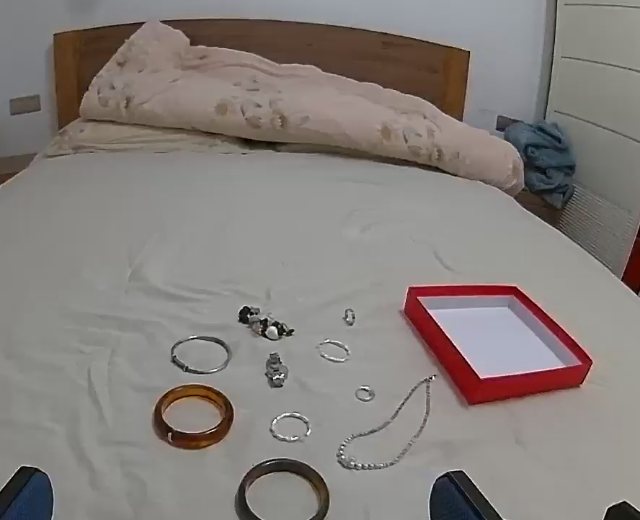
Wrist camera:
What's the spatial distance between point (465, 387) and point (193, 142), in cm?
Roughly 127.2 centimetres.

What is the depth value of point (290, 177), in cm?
The camera is 121.4 centimetres from point (290, 177).

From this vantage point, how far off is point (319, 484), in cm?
Somewhere near 33.2 centimetres.

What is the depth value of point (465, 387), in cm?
Its depth is about 46.5 centimetres.

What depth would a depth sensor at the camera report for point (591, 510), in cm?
The depth is 33.1 centimetres.

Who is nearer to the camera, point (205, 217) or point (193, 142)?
That would be point (205, 217).

